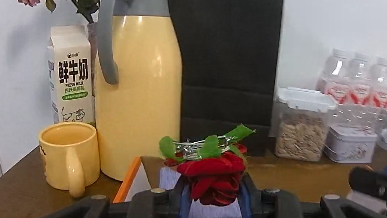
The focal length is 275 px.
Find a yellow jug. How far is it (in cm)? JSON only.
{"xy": [140, 86], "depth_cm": 37.2}
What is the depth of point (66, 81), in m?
0.442
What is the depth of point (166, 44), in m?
0.386
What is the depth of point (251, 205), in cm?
10.4
